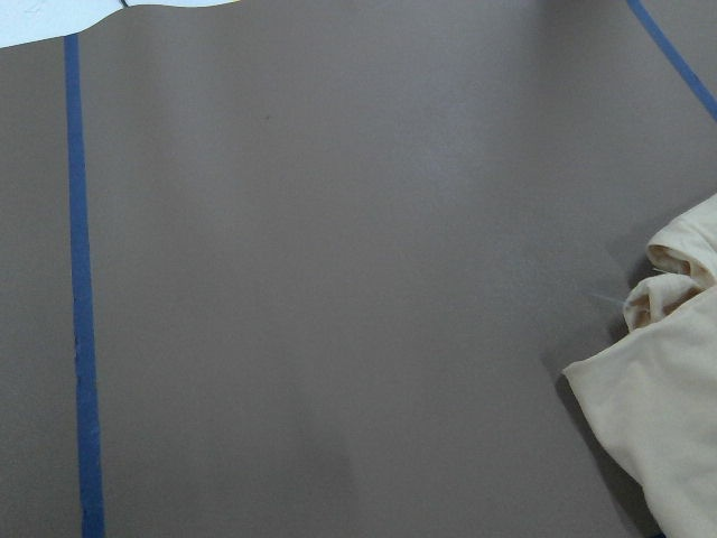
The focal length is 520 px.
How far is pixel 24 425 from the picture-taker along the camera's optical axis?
251 mm

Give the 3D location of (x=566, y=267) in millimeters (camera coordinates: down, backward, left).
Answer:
(-3, -285, -113)

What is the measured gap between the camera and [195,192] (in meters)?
0.310

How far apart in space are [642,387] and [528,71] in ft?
0.706

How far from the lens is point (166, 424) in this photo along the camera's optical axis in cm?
25.0

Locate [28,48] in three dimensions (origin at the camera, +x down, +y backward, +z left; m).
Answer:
(-0.158, -0.365, 0.233)

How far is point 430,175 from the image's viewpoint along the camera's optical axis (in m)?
0.313

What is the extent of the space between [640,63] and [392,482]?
31.7cm

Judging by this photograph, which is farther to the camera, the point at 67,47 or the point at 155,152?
the point at 67,47

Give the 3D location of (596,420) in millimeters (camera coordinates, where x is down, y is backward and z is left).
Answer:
(71, -247, -113)

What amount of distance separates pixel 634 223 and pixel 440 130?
0.126 meters

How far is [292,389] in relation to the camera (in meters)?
0.257

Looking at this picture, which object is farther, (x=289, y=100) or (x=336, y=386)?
(x=289, y=100)

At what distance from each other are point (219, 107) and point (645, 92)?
0.915 ft

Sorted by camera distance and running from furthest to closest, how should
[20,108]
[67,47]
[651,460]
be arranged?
[67,47] > [20,108] > [651,460]

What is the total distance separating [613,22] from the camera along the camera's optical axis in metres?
0.370

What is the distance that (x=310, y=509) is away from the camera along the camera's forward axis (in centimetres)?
23.2

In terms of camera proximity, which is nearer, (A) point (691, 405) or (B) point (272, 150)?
(A) point (691, 405)

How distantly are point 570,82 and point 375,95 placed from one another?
130 mm

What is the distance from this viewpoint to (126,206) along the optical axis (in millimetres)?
305

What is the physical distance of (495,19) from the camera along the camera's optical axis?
372 millimetres

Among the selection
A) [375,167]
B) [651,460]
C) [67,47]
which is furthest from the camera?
[67,47]

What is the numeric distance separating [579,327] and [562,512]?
0.090 meters
